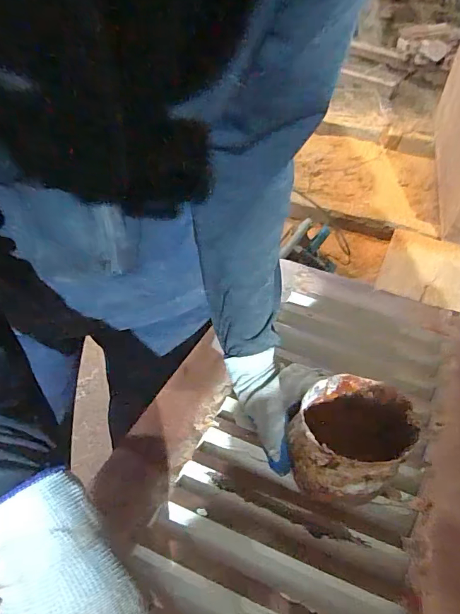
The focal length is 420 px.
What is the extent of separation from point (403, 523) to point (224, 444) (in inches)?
6.83

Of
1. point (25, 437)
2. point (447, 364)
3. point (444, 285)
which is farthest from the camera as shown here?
point (444, 285)

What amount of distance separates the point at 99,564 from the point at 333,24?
0.336 metres

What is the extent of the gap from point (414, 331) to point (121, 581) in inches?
17.96

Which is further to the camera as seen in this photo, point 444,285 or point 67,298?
point 444,285

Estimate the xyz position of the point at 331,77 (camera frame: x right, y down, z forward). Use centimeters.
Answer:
(7.0, -15.4, 30.7)

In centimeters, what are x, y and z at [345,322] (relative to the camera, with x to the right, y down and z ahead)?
(15.6, 2.4, 55.6)

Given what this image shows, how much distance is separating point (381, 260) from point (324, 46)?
1.755m

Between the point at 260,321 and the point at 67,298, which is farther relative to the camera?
the point at 67,298

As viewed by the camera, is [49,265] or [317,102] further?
[49,265]

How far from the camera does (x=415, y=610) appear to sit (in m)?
0.267

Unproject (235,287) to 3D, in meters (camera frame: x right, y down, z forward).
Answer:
(0.006, -0.015, 0.377)

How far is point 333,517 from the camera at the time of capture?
1.089ft

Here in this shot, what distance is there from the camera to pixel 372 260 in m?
1.953

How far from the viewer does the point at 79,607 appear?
183 mm

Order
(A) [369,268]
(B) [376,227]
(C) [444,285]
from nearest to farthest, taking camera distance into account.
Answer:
(C) [444,285] → (A) [369,268] → (B) [376,227]

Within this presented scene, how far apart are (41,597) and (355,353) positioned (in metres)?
0.433

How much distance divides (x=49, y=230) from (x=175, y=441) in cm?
21.3

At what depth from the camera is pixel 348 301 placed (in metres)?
0.563

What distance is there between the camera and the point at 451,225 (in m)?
1.832

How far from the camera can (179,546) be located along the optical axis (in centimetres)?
30.8

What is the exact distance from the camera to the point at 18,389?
26.7 centimetres

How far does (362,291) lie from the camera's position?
574 millimetres
